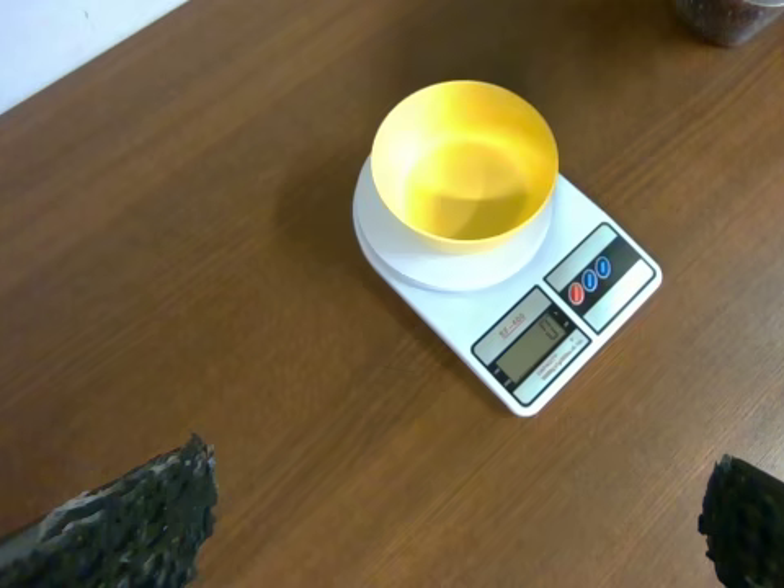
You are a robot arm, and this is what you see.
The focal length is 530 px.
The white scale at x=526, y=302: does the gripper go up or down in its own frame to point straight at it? down
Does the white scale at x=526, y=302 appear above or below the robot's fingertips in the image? above
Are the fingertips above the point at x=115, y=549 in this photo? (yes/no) yes
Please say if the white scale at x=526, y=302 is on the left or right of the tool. right
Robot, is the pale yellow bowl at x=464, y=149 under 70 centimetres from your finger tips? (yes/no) yes
